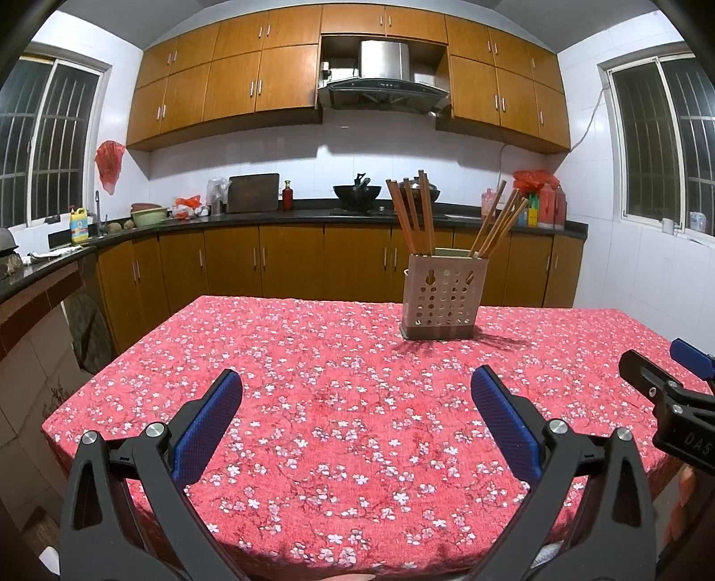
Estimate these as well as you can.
- est. distance the tabletop at 313,340 to point 384,305: 0.2 m
- farther target (point 219,229, the tabletop at 313,340): point 219,229
- camera-to-point 504,346 distance: 0.4 m
- closest between point 389,216 and point 436,212: point 389,216
- camera depth of point 176,296: 1.6 m
- distance camera to point 384,305: 0.6 m
